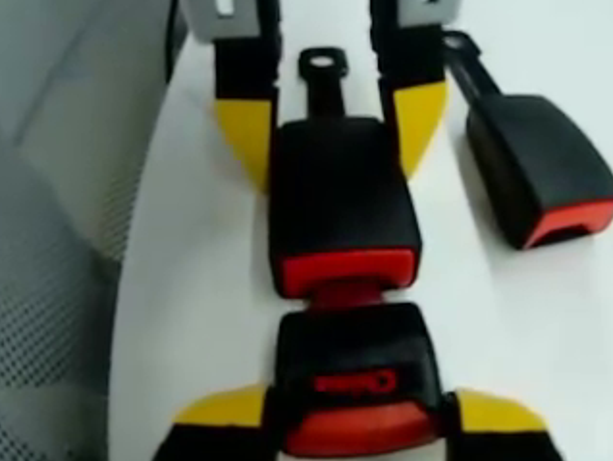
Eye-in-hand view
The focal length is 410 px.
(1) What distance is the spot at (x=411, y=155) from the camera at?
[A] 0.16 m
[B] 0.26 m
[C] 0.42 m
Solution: A
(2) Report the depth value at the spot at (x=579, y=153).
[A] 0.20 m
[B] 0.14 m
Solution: B
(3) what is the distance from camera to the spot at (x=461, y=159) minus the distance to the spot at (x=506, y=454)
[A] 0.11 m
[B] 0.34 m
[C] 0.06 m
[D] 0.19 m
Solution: A
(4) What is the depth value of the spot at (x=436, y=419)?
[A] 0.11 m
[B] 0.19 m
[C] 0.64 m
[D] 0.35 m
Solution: A
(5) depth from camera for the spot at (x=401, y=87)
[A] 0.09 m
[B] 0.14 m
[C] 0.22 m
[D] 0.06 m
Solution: B
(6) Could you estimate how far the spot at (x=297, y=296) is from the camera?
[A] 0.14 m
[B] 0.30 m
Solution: A
